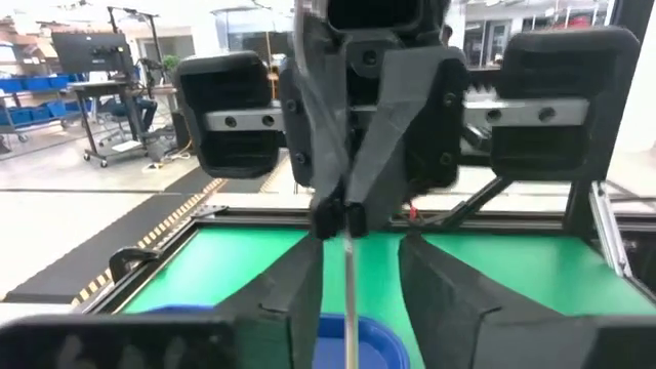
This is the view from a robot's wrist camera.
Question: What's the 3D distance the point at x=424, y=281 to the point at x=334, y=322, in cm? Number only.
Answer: 34.9

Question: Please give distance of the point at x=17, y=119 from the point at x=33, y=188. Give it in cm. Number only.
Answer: 175.1

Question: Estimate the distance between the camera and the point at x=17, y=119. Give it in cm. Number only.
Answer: 443.2

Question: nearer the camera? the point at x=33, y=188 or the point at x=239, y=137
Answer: point at x=239, y=137

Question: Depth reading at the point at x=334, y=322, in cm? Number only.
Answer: 40.0

